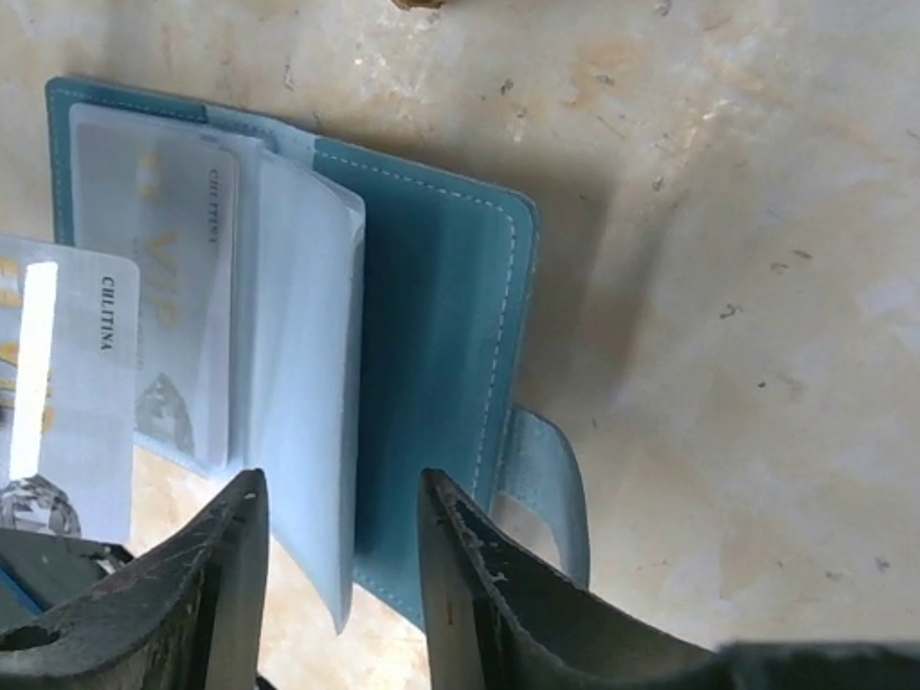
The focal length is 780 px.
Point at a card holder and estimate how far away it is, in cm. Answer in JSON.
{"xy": [450, 227], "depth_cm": 15.2}
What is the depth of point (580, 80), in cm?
14.6
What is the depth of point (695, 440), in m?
0.155
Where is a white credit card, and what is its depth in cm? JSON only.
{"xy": [153, 173], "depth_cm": 19.4}
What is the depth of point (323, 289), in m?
0.156
